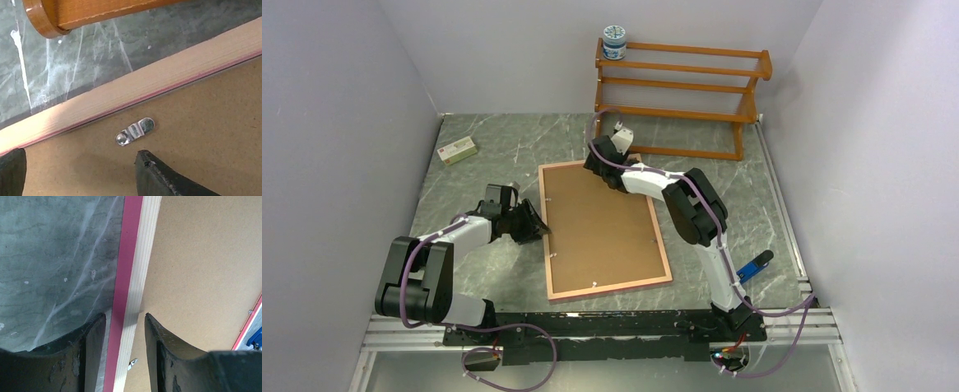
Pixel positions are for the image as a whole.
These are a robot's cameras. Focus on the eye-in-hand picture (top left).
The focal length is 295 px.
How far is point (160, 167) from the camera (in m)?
0.11
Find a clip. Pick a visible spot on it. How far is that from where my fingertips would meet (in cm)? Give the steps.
Where the fingertips would meet: at (80, 156), depth ~ 14.9 cm
Clip: at (134, 131), depth ~ 15.8 cm
Ahead = object depth - fingertip depth = 15.8 - 14.9 = 0.9 cm
Right of the fingertips ~ 2.8 cm
Down from the fingertips ~ -1.2 cm
Total distance = sqrt(ahead**2 + right**2 + down**2) = sqrt(0.9**2 + 2.8**2 + (-1.2)**2) = 3.2 cm
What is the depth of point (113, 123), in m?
0.16
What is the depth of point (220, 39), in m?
0.14
